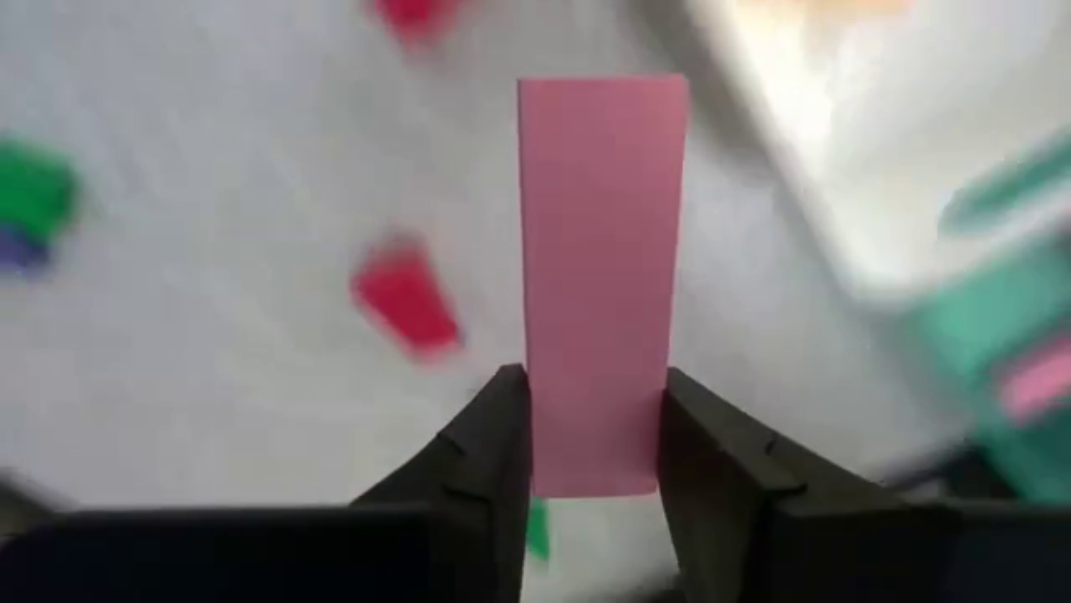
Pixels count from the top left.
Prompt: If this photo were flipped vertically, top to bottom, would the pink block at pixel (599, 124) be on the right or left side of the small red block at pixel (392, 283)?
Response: Right

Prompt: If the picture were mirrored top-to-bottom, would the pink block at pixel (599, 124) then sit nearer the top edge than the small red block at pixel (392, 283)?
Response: No

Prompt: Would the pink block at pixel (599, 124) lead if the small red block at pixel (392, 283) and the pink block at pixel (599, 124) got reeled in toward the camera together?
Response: Yes

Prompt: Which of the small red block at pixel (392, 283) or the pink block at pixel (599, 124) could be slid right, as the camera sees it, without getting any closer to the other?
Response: The pink block

